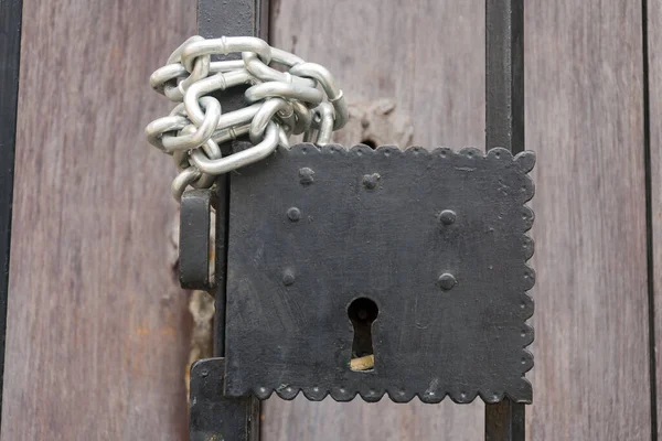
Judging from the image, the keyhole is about 4.5 cm long.
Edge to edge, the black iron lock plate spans 18.2 cm.
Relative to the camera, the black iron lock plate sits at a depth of 63.4 cm.
